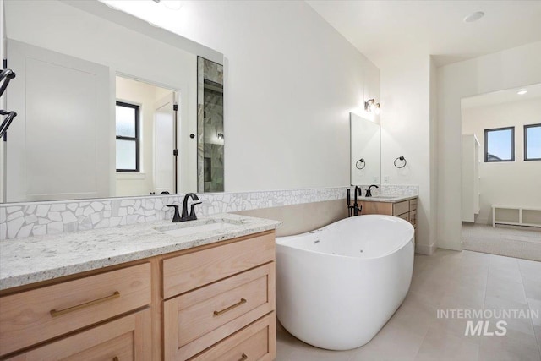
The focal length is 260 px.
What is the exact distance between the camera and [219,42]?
1812mm

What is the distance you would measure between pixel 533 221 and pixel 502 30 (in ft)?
14.1

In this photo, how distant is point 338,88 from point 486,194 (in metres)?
5.04

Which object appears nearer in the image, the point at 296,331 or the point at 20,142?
the point at 20,142

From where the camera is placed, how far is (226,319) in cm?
114

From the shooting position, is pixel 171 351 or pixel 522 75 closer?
pixel 171 351

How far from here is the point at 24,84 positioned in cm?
108

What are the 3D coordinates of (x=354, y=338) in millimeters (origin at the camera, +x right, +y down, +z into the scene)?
(529, 994, 1619)

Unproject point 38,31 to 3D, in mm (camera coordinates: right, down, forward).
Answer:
(-1014, -650, 1125)

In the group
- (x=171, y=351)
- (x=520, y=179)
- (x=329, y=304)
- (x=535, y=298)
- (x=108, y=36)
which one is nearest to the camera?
(x=171, y=351)

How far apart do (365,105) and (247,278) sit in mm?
3246

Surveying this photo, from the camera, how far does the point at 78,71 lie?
47.6 inches

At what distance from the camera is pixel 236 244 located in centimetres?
118

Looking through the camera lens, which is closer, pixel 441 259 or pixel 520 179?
pixel 441 259

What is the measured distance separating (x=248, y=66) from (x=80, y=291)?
179 centimetres

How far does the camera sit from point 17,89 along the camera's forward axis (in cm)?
107

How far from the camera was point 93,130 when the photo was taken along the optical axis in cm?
126

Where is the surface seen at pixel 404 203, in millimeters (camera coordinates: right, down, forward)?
(1757, 299, 3377)

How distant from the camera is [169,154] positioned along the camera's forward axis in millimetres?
1586

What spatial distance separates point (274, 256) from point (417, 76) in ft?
12.2

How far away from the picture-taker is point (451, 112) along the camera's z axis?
393cm

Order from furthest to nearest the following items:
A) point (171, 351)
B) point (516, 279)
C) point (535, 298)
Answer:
point (516, 279)
point (535, 298)
point (171, 351)

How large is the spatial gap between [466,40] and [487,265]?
2.84 metres
